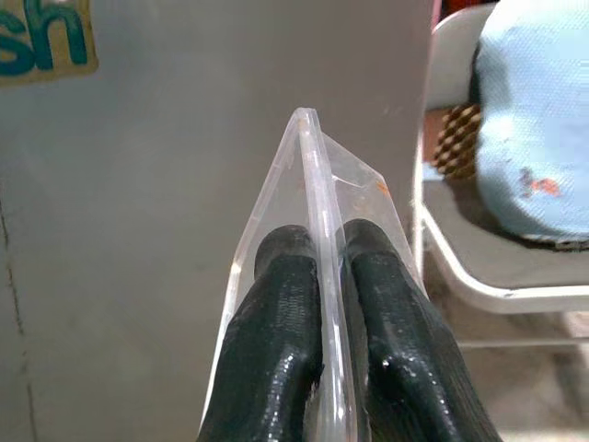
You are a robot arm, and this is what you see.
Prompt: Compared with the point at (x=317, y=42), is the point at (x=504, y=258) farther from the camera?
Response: Yes

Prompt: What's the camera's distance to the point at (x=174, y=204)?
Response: Roughly 24.1 centimetres

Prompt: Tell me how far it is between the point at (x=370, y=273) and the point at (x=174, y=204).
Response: Roughly 19.5 centimetres

